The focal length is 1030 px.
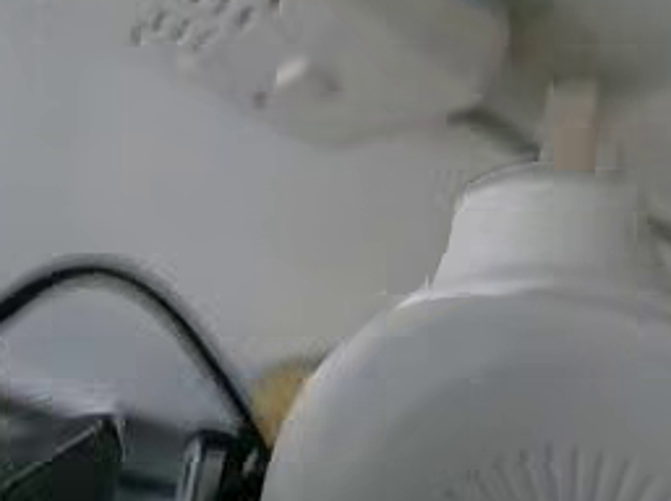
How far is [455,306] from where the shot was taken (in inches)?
3.49

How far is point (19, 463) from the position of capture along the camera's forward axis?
0.272ft

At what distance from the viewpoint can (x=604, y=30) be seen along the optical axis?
28.8cm

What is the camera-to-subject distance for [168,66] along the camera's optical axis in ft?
0.882

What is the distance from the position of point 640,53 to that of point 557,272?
0.222 m

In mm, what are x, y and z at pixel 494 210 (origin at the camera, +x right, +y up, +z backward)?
(16, 4, -102)

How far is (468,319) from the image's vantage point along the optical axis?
0.088 metres

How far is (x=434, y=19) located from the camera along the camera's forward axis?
247 mm

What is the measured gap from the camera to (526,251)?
95mm

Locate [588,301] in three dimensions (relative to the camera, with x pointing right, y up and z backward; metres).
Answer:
(0.022, -0.004, -0.086)

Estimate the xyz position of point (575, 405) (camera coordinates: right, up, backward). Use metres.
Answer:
(0.020, -0.013, -0.084)

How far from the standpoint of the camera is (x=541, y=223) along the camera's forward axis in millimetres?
98

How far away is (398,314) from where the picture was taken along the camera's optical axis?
0.092 m
